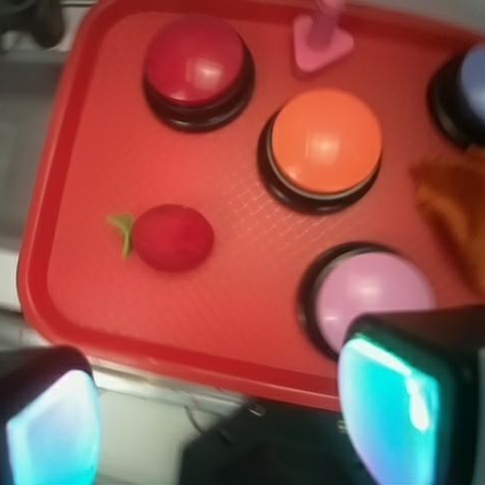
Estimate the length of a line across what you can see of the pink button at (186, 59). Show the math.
Physical span ≈ 7.1 cm
Edge pixels: (146, 54), (241, 67)
Span in pixels = √((241 − 146)² + (67 − 54)²) = 96 px
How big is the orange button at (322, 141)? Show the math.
Physical span ≈ 7.2 cm
Edge pixels: (272, 141), (381, 141)
Span in pixels = 381 − 272 = 109 px
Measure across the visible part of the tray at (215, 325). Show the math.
Physical span ≈ 29.4 cm
Edge pixels: (44, 151), (425, 223)
Span in pixels = √((425 − 44)² + (223 − 151)²) = 388 px
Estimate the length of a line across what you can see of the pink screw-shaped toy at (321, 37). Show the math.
Physical span ≈ 4.3 cm
Edge pixels: (294, 39), (351, 36)
Span in pixels = √((351 − 294)² + (39 − 36)²) = 57 px
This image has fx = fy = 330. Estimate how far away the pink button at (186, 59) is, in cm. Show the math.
Distance from the camera = focal length × physical span / span in pixels = 330 × 7.1 / 96 = 24.4 cm
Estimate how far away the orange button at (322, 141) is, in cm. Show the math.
Distance from the camera = focal length × physical span / span in pixels = 330 × 7.2 / 109 = 21.8 cm
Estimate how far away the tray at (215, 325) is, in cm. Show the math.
Distance from the camera = focal length × physical span / span in pixels = 330 × 29.4 / 388 = 25.0 cm
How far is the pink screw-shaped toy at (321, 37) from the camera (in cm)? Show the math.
Distance from the camera = focal length × physical span / span in pixels = 330 × 4.3 / 57 = 24.9 cm
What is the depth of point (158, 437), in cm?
25.1
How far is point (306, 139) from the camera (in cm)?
21.7
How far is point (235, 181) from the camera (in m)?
0.253
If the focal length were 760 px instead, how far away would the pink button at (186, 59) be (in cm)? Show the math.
Distance from the camera = focal length × physical span / span in pixels = 760 × 7.1 / 96 = 56.2 cm
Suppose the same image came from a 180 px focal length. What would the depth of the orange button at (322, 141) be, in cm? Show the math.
Distance from the camera = focal length × physical span / span in pixels = 180 × 7.2 / 109 = 11.9 cm
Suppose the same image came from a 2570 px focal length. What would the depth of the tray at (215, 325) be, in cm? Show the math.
Distance from the camera = focal length × physical span / span in pixels = 2570 × 29.4 / 388 = 194.7 cm
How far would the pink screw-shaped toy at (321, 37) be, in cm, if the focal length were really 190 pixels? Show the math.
Distance from the camera = focal length × physical span / span in pixels = 190 × 4.3 / 57 = 14.3 cm
